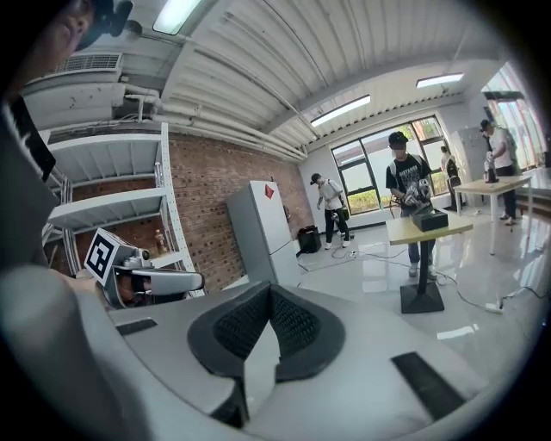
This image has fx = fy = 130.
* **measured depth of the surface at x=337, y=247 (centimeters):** 263
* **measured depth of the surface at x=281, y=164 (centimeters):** 316
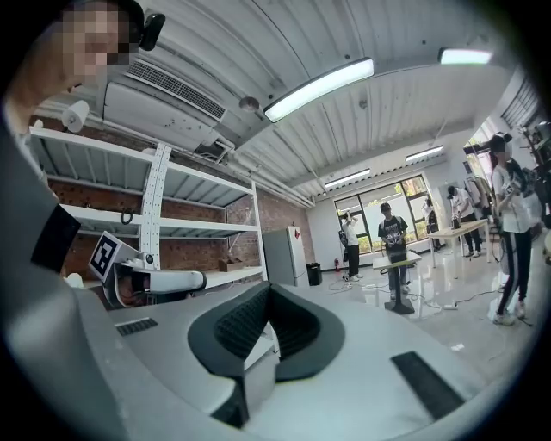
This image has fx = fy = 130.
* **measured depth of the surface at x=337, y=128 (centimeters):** 177
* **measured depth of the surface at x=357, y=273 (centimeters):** 286
